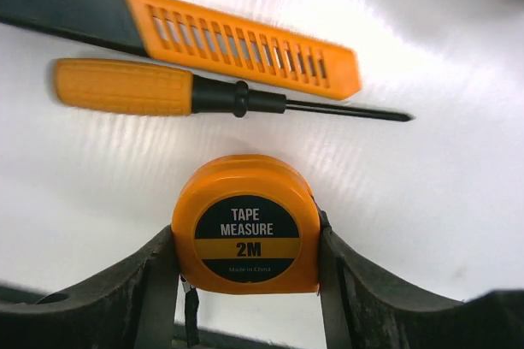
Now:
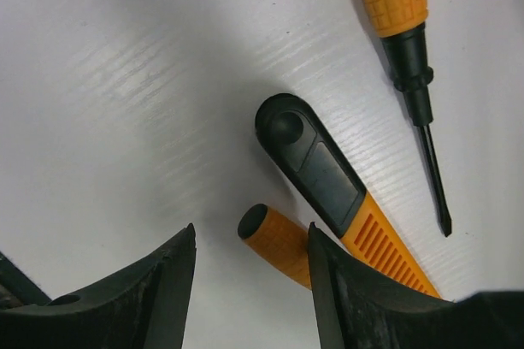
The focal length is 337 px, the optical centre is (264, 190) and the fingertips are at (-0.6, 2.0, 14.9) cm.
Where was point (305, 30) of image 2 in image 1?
out of view
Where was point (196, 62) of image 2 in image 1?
out of view
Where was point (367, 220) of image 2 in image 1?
[151, 14]
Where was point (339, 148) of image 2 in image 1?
out of view
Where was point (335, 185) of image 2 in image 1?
[85, 5]
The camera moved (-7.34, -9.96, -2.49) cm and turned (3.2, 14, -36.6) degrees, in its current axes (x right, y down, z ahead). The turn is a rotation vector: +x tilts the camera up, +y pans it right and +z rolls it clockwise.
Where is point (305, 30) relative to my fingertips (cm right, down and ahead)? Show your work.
In image 1: out of view, so can't triangulate
Depth by eye ≈ 13.5 cm
Right of the camera = (x − centre x) × depth ÷ focal length = (305 − 264) × 13.5 ÷ 337 = 1.6 cm
Down from the camera = (y − centre y) × depth ÷ focal length = (30 − 190) × 13.5 ÷ 337 = -6.4 cm
From the fingertips = (right, down, depth) − fingertips = (1.6, -6.4, 13.5) − (-0.6, 2.0, 14.9) = (2.2, -8.4, -1.4) cm
If I closed now, would that point be between the fingertips? no
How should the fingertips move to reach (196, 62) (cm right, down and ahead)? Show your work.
In image 1: out of view, so can't triangulate
Depth by eye ≈ 13.7 cm
Right of the camera = (x − centre x) × depth ÷ focal length = (196 − 264) × 13.7 ÷ 337 = -2.8 cm
Down from the camera = (y − centre y) × depth ÷ focal length = (62 − 190) × 13.7 ÷ 337 = -5.2 cm
From the fingertips = (right, down, depth) − fingertips = (-2.8, -5.2, 13.7) − (-0.6, 2.0, 14.9) = (-2.2, -7.2, -1.2) cm
If I closed now, would that point be between the fingertips? no
